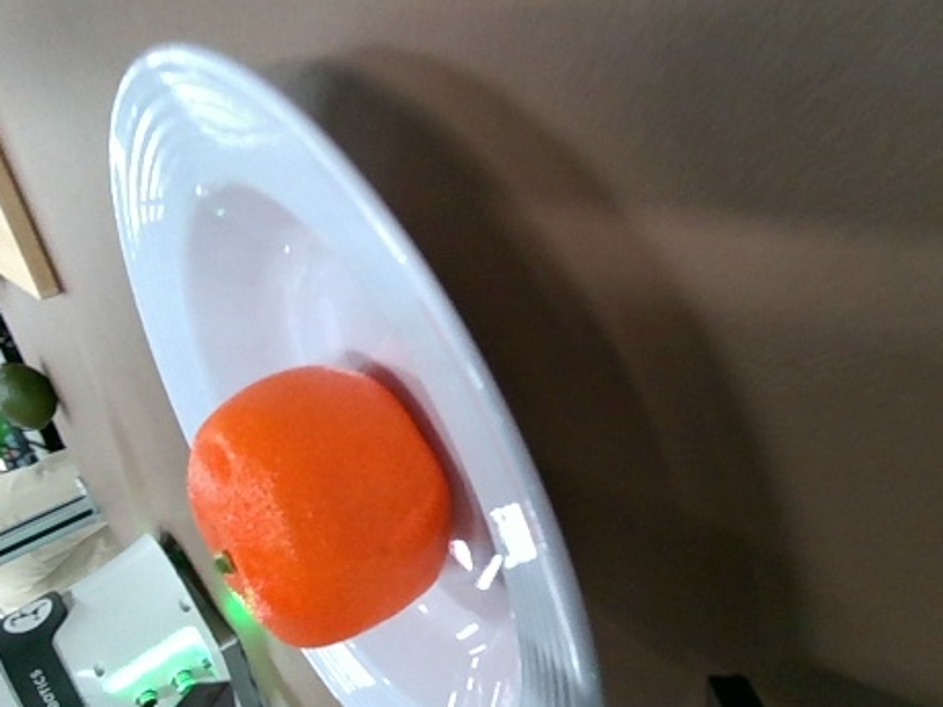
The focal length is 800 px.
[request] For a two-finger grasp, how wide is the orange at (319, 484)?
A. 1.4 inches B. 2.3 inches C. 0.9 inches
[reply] B.
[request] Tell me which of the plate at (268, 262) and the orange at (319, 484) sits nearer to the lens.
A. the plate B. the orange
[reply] B.
